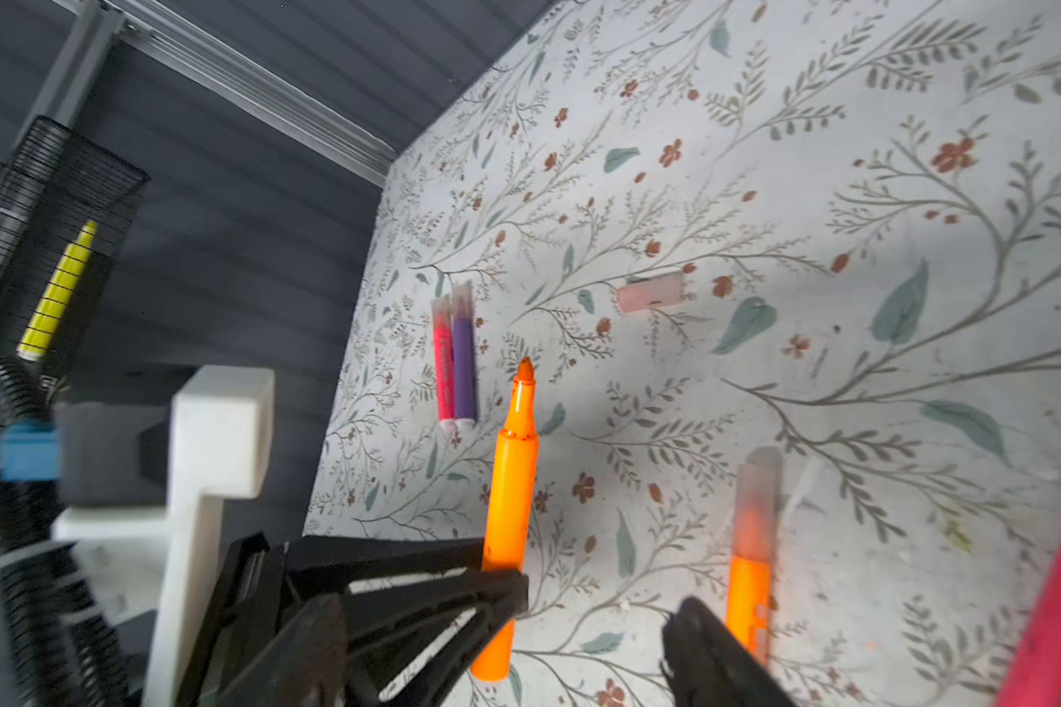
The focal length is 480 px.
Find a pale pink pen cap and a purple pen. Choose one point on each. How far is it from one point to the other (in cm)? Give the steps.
Pale pink pen cap: pixel (758, 472), depth ≈ 21.0 cm
Purple pen: pixel (462, 295), depth ≈ 44.4 cm
Difference in the image plane ≈ 17.9 cm
Depth difference = 44.4 - 21.0 = 23.4 cm
Distance = sqrt(difference in the image plane^2 + depth difference^2) = sqrt(17.9^2 + 23.4^2) = 29.5 cm
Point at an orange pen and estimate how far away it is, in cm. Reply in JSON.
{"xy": [514, 454], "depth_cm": 17.0}
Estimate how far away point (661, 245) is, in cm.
28.7
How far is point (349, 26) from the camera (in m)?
0.595
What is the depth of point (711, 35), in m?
0.303
